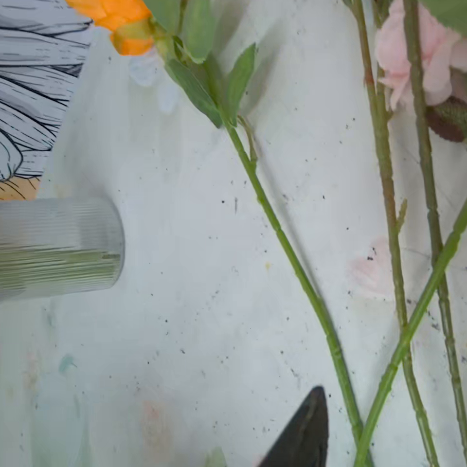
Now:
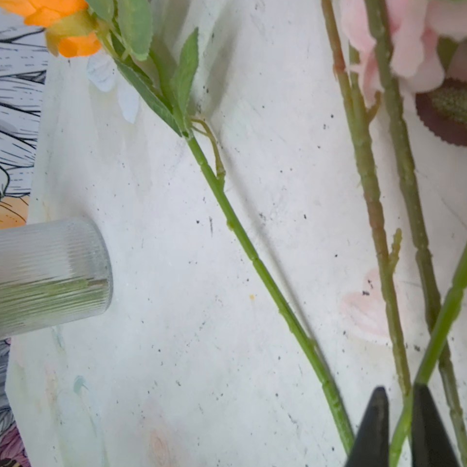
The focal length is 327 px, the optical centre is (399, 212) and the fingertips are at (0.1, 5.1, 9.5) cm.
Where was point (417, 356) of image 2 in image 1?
[410, 306]
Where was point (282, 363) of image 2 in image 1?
[290, 323]
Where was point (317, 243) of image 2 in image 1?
[332, 219]
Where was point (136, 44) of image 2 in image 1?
[195, 50]
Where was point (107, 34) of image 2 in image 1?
[170, 40]
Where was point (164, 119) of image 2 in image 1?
[205, 112]
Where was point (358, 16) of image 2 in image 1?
[392, 47]
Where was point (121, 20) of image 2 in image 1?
[185, 30]
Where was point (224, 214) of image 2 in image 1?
[254, 191]
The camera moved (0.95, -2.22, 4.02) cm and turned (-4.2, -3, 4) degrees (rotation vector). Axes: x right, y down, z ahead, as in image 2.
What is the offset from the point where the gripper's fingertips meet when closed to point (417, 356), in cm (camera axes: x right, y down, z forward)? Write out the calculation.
In image 1: (410, 306)
Lens distortion: small
Corrected for the turn = (410, 306) rotated by (4.2, 3, -4) degrees = (432, 279)
Disparity in y = 279 − 356 = -77 px
Pixels from centre = 279 − 212 = 67 px
Depth = (focal length × move down − pixels from centre × move ahead) / disparity = (327 × (-2.22) − 67 × 4.02) / (-77) = (-725.94 − 269.34) / (-77) = -995.28 / (-77) = 12.9 cm
Right of the camera ≈ 0.7 cm
Down from the camera ≈ 5.3 cm
Offset = (right, down, depth) − fingertips = (0.7, 5.3, 12.9) − (0.1, 5.1, 9.5) = (0.6, 0.2, 3.4) cm
Would the fingertips close on that exact spot? no
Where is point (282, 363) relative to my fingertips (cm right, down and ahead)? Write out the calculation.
In image 1: (290, 323)
Lens distortion: small
Corrected for the turn = (290, 323) rotated by (4.2, 3, -4) degrees = (318, 302)
Disparity in y = 302 − 363 = -61 px
Pixels from centre = 302 − 212 = 90 px
Depth = (focal length × move down − pixels from centre × move ahead) / disparity = (327 × (-2.22) − 90 × 4.02) / (-61) = (-725.94 − 361.8) / (-61) = -1087.74 / (-61) = 17.8 cm
Right of the camera ≈ -6.4 cm
Down from the camera ≈ 7.7 cm
Offset = (right, down, depth) − fingertips = (-6.4, 7.7, 17.8) − (0.1, 5.1, 9.5) = (-6.5, 2.6, 8.3) cm
Would the fingertips close on that exact spot? no
